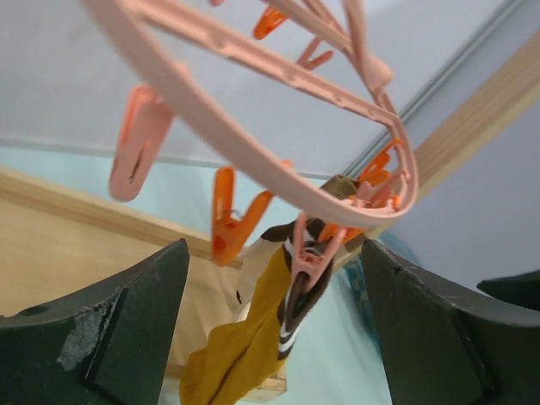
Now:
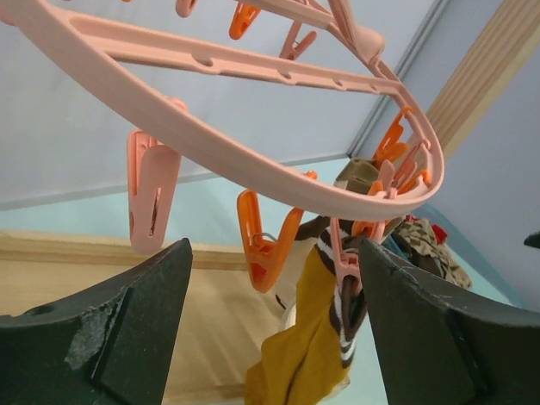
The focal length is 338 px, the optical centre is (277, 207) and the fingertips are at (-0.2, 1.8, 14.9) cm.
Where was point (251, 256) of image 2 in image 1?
[216, 228]
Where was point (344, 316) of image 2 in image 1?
[289, 307]
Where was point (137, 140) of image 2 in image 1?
[138, 93]
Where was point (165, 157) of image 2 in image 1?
[159, 114]
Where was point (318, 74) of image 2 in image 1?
[321, 86]
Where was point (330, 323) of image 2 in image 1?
[276, 316]
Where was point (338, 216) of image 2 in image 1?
[307, 211]
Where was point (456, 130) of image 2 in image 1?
[437, 171]
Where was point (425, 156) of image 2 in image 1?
[401, 185]
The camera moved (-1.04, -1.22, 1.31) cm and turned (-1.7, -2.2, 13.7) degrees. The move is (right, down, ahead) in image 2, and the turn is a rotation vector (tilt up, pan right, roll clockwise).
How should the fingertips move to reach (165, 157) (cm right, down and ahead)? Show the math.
Same point in image 1: (159, 114)
Lens distortion: small
Without the rotation = (159, 114) rotated by (1.7, 2.2, -13.7) degrees = (153, 134)
Disparity in y = 134 − 157 = -23 px
Pixels from centre = 134 − 207 = -73 px
Depth = (focal length × move down − pixels from centre × move ahead) / disparity = (338 × (-1.22) − (-73) × 1.31) / (-23) = (-412.36 − (-95.63)) / (-23) = -316.73 / (-23) = 13.8 cm
Right of the camera = (x − centre x) × depth / focal length = (165 − 277) × 13.8 / 338 = -4.6 cm
Down from the camera = (y − centre y) × depth / focal length = (157 − 207) × 13.8 / 338 = -2.0 cm
From the fingertips = (right, down, depth) − fingertips = (-4.6, -2.0, 13.8) − (-0.2, 1.8, 14.9) = (-4.4, -3.8, -1.1) cm
If I closed now, would that point be between the fingertips? no
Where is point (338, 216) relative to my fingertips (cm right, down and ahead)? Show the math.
Same point in image 1: (307, 211)
Lens distortion: small
Without the rotation = (307, 211) rotated by (1.7, 2.2, -13.7) degrees = (319, 192)
Disparity in y = 192 − 216 = -24 px
Pixels from centre = 192 − 207 = -15 px
Depth = (focal length × move down − pixels from centre × move ahead) / disparity = (338 × (-1.22) − (-15) × 1.31) / (-24) = (-412.36 − (-19.65)) / (-24) = -392.71 / (-24) = 16.4 cm
Right of the camera = (x − centre x) × depth / focal length = (338 − 277) × 16.4 / 338 = 3.0 cm
Down from the camera = (y − centre y) × depth / focal length = (216 − 207) × 16.4 / 338 = 0.4 cm
From the fingertips = (right, down, depth) − fingertips = (3.0, 0.4, 16.4) − (-0.2, 1.8, 14.9) = (3.2, -1.4, 1.5) cm
If I closed now, would that point be between the fingertips? no
